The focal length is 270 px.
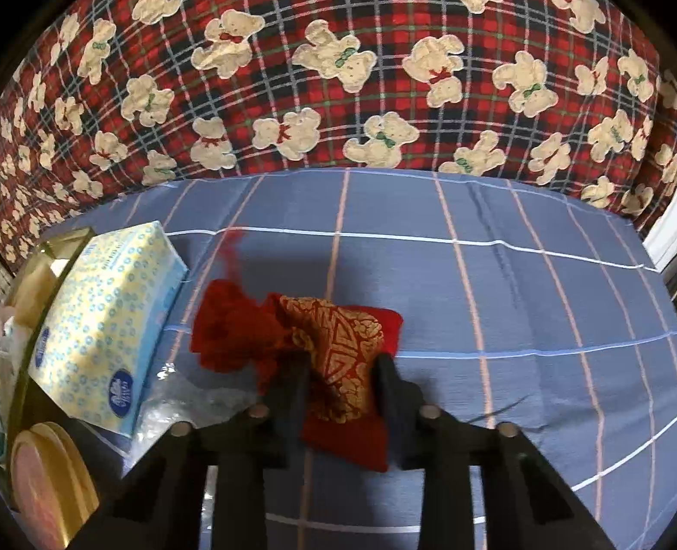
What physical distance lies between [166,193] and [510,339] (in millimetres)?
369

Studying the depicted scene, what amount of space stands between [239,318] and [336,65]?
22.7 centimetres

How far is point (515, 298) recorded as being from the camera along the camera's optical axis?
151 mm

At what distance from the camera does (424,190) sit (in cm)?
23.3

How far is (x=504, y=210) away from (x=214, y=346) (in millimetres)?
257

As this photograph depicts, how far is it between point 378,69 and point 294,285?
0.672 feet

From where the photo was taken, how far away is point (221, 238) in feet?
0.660

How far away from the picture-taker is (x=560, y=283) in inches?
6.14

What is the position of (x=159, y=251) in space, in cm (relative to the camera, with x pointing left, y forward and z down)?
(11.6, 14.4, -1.7)

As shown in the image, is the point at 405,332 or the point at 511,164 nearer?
the point at 405,332

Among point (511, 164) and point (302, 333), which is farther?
point (511, 164)

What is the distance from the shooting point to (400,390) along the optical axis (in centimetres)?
8.8

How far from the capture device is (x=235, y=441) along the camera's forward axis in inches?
2.35

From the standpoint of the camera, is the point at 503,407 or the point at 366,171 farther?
the point at 366,171

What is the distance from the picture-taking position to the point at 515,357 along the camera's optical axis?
12.4cm

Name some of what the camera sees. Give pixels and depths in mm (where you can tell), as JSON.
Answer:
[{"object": "blue checked bedsheet", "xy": [510, 297], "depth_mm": 152}, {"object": "yellow tissue pack", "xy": [102, 323]}, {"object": "clear plastic packet", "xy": [175, 397]}]

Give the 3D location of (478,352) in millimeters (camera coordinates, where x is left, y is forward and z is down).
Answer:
(-79, 130, 43)

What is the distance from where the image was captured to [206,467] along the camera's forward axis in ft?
0.181
